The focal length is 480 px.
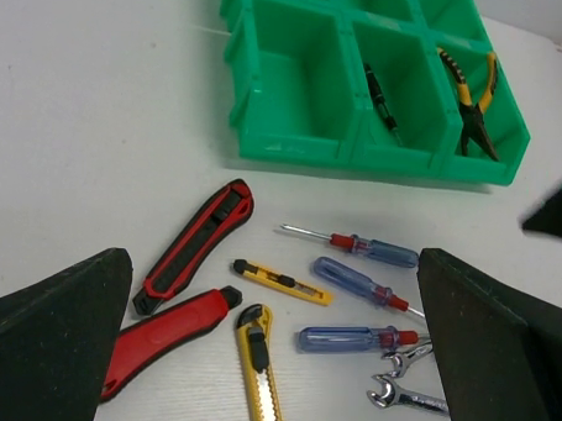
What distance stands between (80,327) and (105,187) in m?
0.33

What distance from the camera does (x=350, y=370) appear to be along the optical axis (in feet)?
1.43

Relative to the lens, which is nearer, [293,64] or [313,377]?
[313,377]

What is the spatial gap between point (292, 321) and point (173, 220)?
0.461 ft

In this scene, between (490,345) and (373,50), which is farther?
(373,50)

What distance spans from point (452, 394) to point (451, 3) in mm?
715

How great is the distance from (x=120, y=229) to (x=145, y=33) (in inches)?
9.27

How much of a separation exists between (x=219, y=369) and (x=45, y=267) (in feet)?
0.52

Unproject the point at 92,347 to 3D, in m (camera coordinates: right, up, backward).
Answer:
(-0.048, -0.035, -0.122)

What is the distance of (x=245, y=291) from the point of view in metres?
0.43

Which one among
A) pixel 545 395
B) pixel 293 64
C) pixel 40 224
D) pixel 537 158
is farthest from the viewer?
pixel 537 158

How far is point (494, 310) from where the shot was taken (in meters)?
0.10

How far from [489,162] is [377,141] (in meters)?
0.14

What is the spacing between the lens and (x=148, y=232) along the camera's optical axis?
16.69 inches

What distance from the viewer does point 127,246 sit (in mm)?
411

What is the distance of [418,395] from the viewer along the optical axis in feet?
1.47

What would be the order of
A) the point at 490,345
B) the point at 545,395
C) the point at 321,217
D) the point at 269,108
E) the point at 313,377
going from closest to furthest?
the point at 545,395
the point at 490,345
the point at 313,377
the point at 321,217
the point at 269,108

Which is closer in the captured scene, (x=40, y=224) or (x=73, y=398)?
(x=73, y=398)

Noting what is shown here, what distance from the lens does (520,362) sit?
0.08m

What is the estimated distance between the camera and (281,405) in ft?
1.31

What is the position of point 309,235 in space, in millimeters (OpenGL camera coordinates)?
(29, -25, -485)

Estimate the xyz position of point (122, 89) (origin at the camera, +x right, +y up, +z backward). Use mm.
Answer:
(-157, 121, -481)

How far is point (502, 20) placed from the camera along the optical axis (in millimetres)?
848
